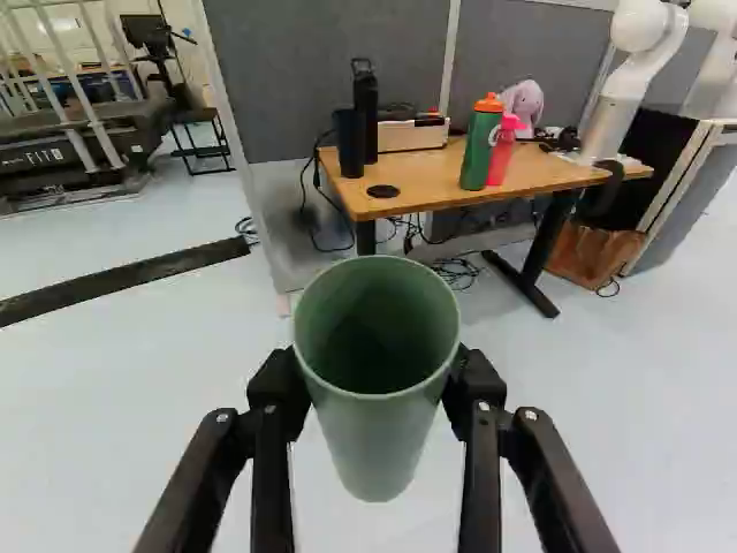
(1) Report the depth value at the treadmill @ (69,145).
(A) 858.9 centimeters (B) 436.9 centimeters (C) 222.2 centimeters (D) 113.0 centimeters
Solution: C
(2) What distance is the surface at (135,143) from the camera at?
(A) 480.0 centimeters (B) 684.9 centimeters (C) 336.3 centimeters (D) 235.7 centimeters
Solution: D
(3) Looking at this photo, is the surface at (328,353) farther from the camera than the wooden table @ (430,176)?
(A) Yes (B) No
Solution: B
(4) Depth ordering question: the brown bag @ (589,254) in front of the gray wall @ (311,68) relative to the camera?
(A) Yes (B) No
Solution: B
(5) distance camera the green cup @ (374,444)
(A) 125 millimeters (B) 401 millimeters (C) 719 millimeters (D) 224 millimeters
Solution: A
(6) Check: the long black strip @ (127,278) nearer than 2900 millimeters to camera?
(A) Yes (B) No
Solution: A
